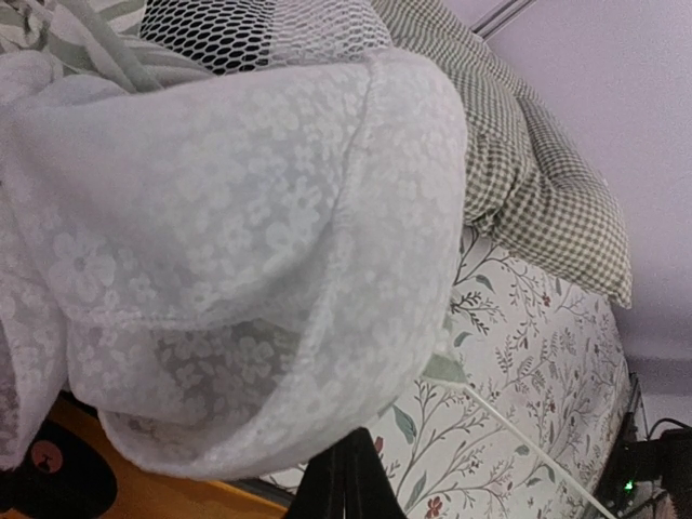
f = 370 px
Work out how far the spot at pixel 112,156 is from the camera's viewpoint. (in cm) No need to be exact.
The camera is 7cm from the spot at pixel 112,156.
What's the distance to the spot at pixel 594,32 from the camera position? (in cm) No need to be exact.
Approximately 46cm.
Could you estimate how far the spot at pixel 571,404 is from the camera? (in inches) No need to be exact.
Somewhere near 13in.
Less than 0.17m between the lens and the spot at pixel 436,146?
Yes.
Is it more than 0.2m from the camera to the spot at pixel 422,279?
No.
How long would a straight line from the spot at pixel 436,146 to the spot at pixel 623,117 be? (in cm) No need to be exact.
About 62cm apart.
